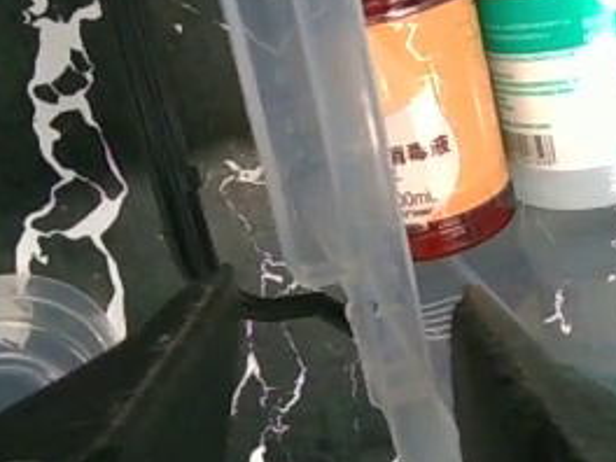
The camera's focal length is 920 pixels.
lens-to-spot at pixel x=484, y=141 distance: 8.3 inches
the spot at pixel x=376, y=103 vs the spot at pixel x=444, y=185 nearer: The spot at pixel x=376, y=103
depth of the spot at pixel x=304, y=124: 4.7 inches
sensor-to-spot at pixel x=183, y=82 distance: 9.3 inches
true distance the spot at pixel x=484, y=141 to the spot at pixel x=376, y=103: 3.9 inches
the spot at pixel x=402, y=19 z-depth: 7.6 inches
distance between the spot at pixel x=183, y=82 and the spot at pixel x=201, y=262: 3.0 inches
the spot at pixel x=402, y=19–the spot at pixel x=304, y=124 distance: 3.3 inches
